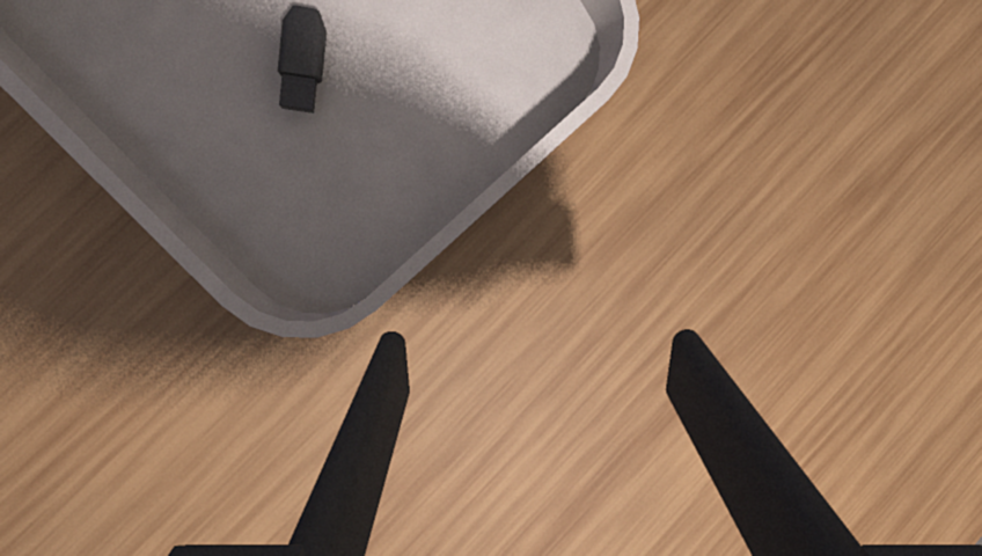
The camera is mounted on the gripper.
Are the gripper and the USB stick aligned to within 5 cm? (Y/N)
N
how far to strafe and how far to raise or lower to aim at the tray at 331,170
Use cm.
Left by 7.6 cm, then up by 3.8 cm
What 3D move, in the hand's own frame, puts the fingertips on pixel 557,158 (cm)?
Right by 1.4 cm, then up by 4.0 cm, then forward by 9.9 cm
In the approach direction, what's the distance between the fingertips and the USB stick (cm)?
8.3 cm
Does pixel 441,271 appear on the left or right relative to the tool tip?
Left
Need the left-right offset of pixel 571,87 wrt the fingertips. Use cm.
Right by 2.0 cm
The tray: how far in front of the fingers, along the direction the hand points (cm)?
8.0 cm
